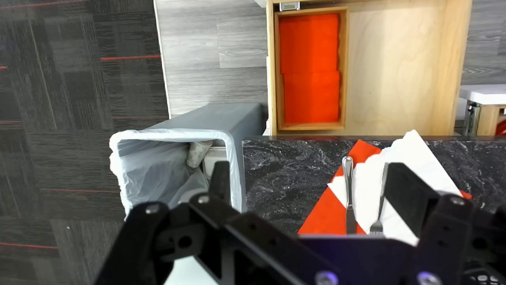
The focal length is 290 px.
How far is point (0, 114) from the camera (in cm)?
174.1
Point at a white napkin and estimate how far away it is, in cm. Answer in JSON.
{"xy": [408, 151], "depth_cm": 55.4}
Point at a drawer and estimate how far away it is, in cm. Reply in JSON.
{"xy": [392, 96], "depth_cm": 67.6}
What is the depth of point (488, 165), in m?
0.537
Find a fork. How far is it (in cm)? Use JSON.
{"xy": [376, 227], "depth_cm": 60.7}
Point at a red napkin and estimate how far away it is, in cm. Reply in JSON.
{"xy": [325, 220], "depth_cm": 62.7}
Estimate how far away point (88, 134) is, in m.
1.678
